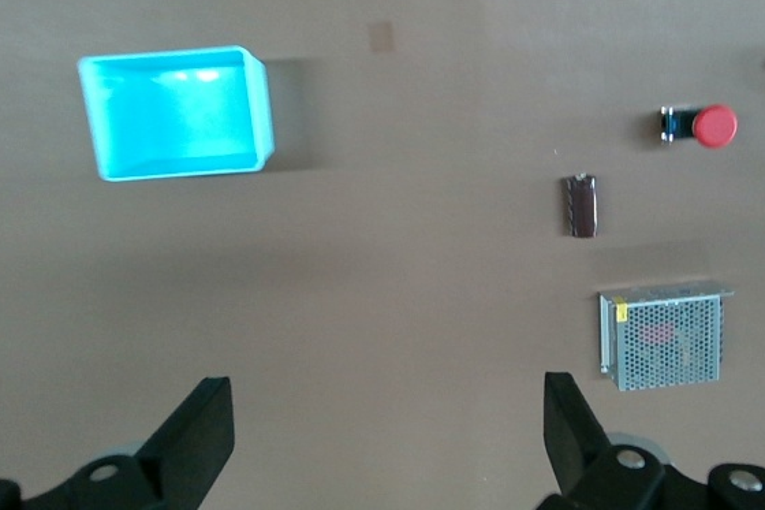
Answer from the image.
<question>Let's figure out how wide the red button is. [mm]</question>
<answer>38 millimetres</answer>
